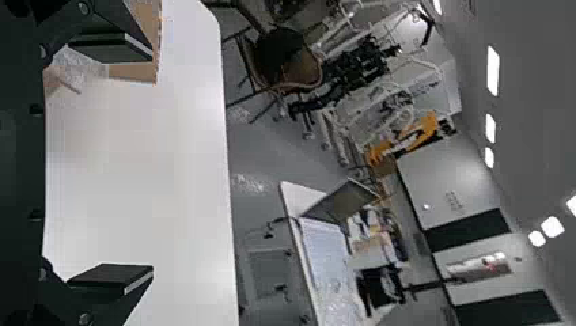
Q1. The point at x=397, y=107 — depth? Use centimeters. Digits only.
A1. 391.9

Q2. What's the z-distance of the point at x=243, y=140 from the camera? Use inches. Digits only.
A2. 96.6

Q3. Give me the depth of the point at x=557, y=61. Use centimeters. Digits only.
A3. 309.5

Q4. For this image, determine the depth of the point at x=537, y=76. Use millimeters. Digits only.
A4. 3631

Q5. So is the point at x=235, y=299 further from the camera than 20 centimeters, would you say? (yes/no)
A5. yes

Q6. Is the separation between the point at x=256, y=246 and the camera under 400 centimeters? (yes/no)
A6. yes

